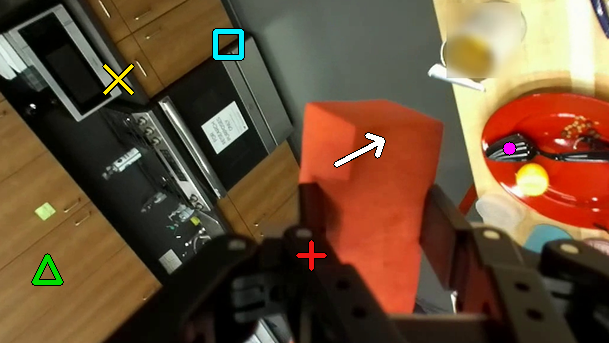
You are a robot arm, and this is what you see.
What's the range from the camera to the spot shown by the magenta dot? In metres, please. 0.71
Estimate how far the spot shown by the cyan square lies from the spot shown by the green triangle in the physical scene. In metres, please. 1.74
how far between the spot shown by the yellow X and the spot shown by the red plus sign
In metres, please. 2.59
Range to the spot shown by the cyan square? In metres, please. 2.71
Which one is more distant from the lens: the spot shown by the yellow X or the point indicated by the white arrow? spot shown by the yellow X
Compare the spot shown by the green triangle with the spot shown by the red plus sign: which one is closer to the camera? spot shown by the red plus sign
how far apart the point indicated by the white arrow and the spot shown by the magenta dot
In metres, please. 0.63
